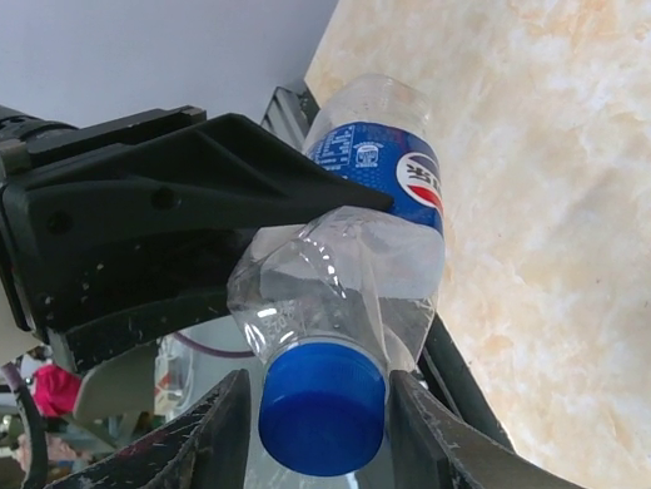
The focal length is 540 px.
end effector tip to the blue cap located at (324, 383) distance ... 2.5 cm
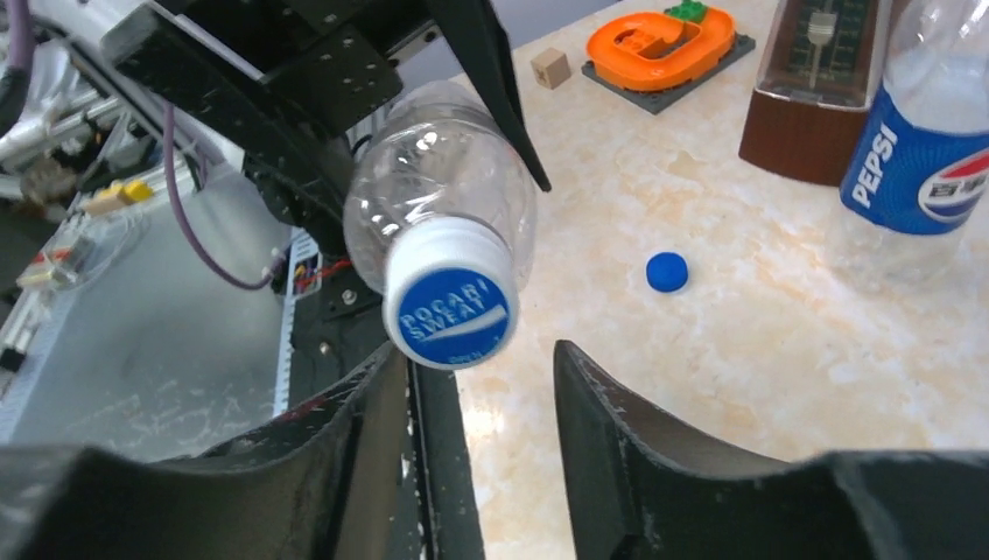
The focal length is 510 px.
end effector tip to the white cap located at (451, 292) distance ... 4.9 cm
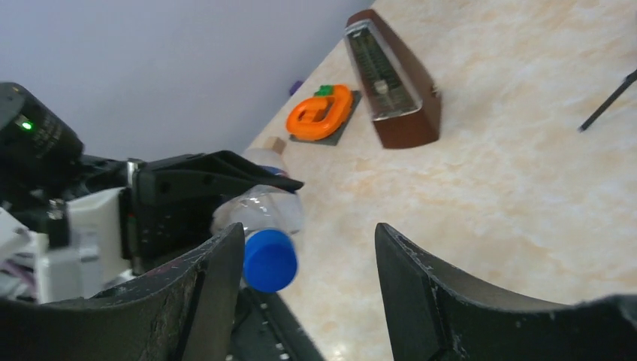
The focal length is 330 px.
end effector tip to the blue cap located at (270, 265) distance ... 4.0 cm
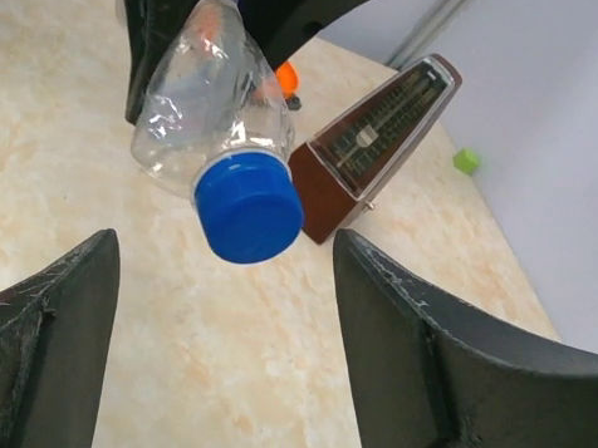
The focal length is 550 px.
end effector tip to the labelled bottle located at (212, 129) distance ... 4.4 cm
